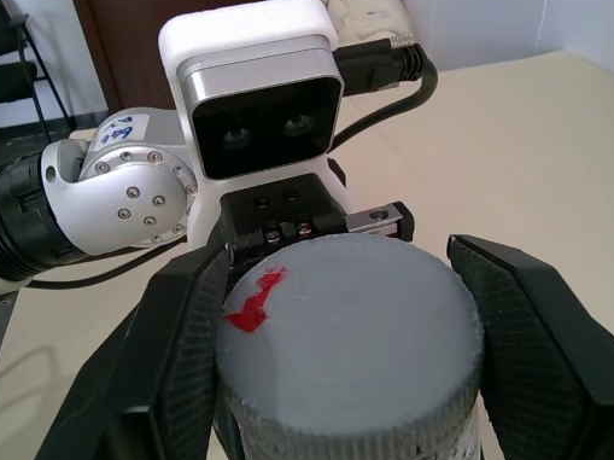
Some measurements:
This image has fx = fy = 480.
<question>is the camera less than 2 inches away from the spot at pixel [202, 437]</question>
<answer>No</answer>
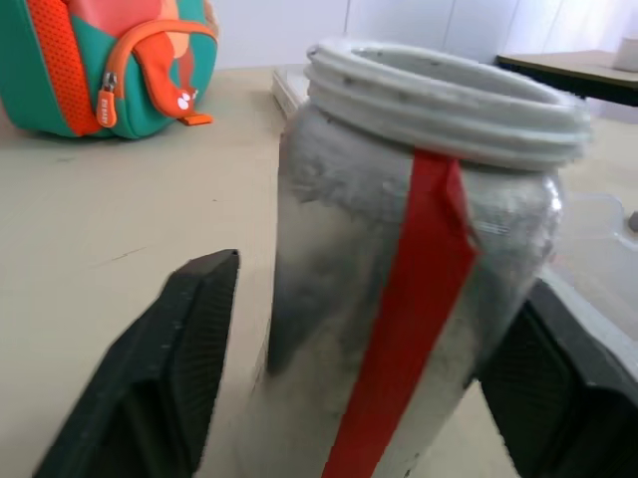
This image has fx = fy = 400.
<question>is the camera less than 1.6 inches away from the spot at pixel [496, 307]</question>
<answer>No</answer>
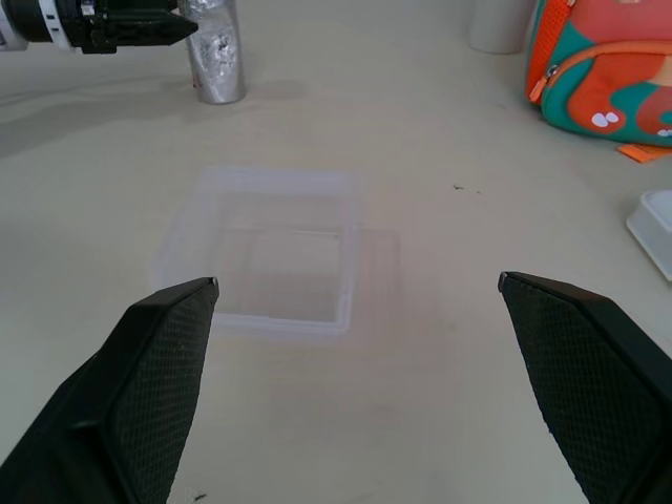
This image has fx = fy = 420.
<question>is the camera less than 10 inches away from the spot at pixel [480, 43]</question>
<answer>No</answer>
